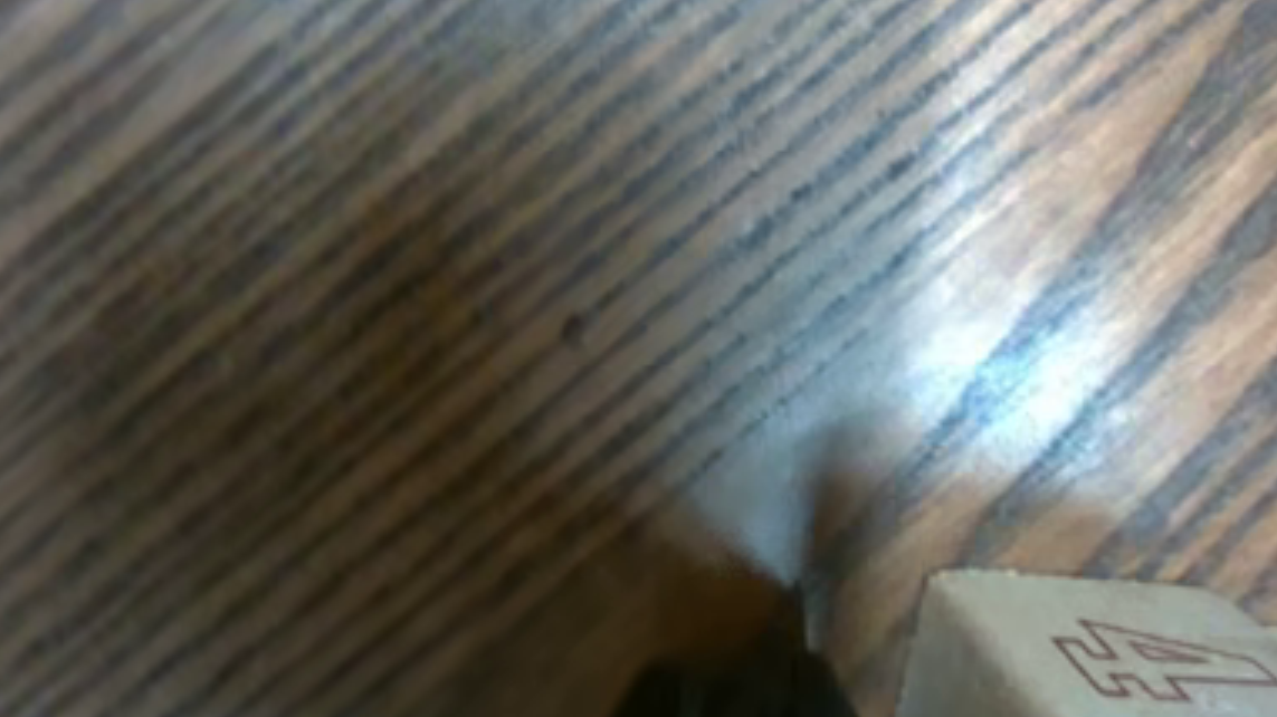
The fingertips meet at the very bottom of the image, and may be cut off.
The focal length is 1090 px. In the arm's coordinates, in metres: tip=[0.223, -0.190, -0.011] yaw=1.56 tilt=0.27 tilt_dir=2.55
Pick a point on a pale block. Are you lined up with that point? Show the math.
Pale block: at (1111, 711)
Going straight down, the gripper lands at: (698, 699)
Offset right in the image ≈ 0.027 m
Offset up in the image ≈ 0.010 m
Image right, in the arm's axes = (cos(yaw), sin(yaw)) = (cos(1.56), sin(1.56)) = (0.011, 1.000)
Image up, in the arm's axes = (-sin(yaw), cos(yaw)) = (-1.000, 0.011)
Move = offset right × image right + offset up × image up = 0.027 × (0.011, 1.000) + 0.010 × (-1.000, 0.011) = (-0.010, 0.027) m
Target = tip + move = (0.223, -0.190) + (-0.010, 0.027) = (0.213, -0.163) m
Length of the move = √((-0.010)² + 0.027²) = 0.029 m
Lined up (within 0.02 m)? 0.029 ≥ 0.02, so no
